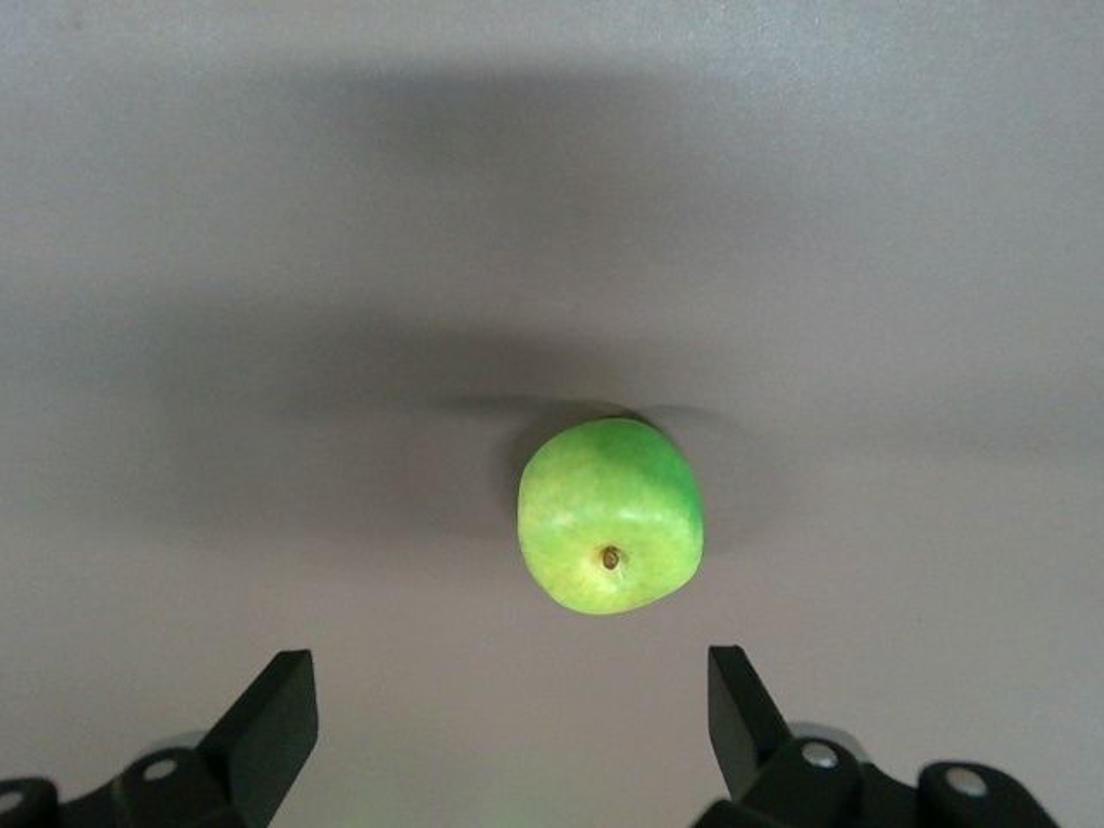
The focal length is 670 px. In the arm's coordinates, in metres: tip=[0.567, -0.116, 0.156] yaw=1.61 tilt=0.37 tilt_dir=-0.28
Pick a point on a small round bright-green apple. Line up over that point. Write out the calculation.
Small round bright-green apple: pixel (608, 495)
Where the gripper would land: (570, 390)
Gap right in the picture ≈ 0.020 m
Gap up in the picture ≈ -0.018 m
Picture right, in the arm's axes = (cos(yaw), sin(yaw)) = (cos(1.61), sin(1.61)) = (-0.039, 0.999)
Picture up, in the arm's axes = (-sin(yaw), cos(yaw)) = (-0.999, -0.039)
Move = gap right × picture right + gap up × picture up = 0.020 × (-0.039, 0.999) + (-0.018) × (-0.999, -0.039) = (0.017, 0.021) m
New position = tip + move = (0.567, -0.116) + (0.017, 0.021) = (0.584, -0.095) m
Distance to move = √(0.017² + 0.021²) = 0.027 m
Lined up before moving (within 0.02 m)? 0.027 ≥ 0.02, so no
